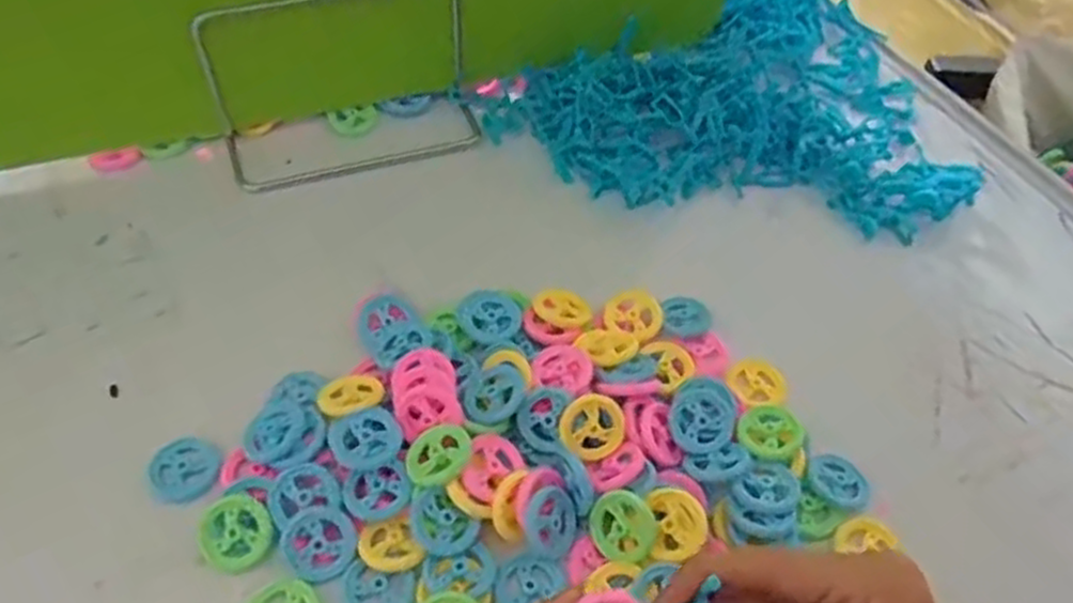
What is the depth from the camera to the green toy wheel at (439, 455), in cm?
34.0
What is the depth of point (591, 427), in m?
0.351
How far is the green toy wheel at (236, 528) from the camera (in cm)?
32.7
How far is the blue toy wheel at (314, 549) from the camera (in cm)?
32.7
